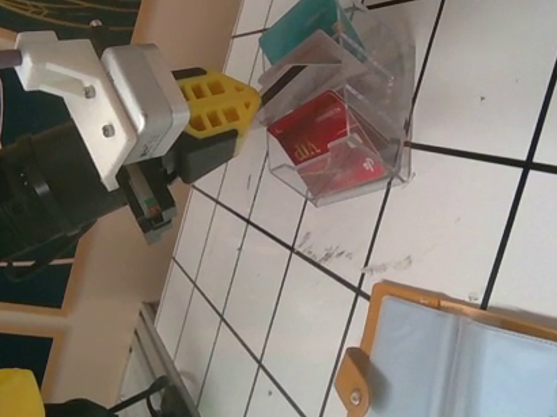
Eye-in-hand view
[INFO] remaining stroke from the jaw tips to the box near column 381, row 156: 23.8 cm
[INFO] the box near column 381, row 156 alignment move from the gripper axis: 5.2 cm to the right; 5.3 cm down
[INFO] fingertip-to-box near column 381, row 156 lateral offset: 5.2 cm to the right
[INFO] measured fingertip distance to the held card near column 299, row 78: 29.1 cm
